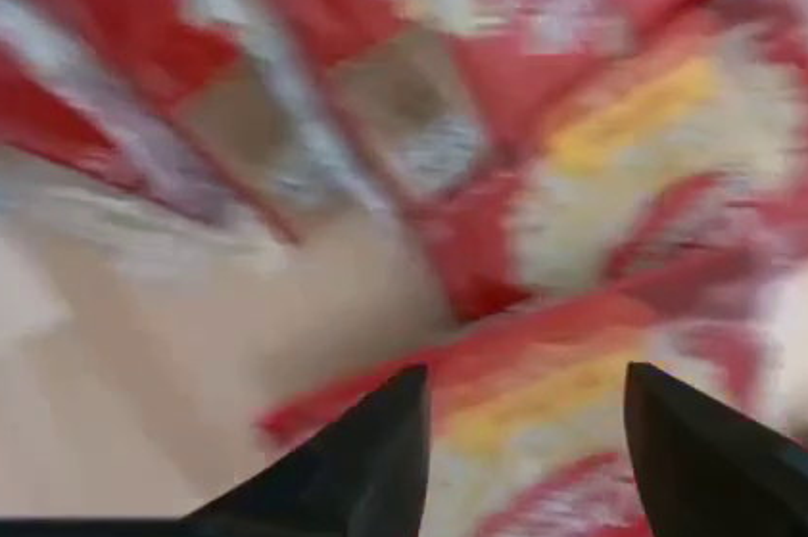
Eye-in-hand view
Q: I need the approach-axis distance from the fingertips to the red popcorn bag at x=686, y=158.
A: Roughly 112 mm ahead of the tips.
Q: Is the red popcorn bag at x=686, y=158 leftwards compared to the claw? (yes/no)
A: No.
